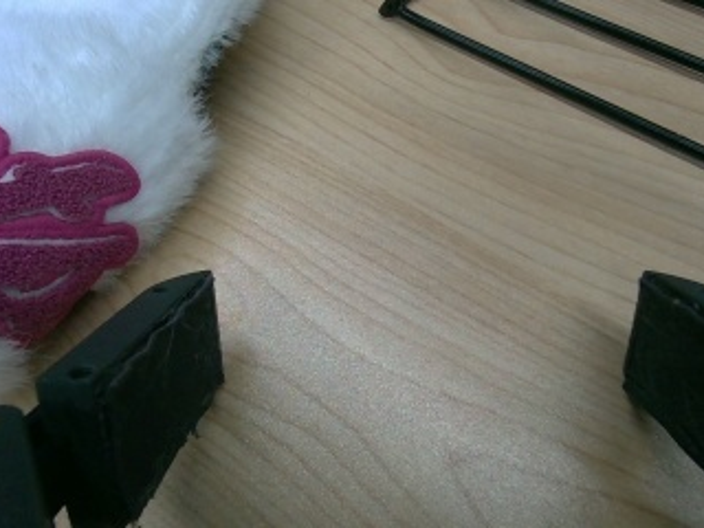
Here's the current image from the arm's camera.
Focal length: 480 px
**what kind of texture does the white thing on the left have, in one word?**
fluffy

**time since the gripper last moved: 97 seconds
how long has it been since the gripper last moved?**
97 seconds

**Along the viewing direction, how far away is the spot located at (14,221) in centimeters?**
9.8 centimeters

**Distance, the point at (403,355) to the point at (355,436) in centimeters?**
1.9 centimeters

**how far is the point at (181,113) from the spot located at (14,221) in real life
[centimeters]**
4.6 centimeters

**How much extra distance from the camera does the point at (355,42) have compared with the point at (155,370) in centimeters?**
8.2 centimeters

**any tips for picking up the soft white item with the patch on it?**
pinch a fold of it gently and lift slowly so you don't pull on the patch.

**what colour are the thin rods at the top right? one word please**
black

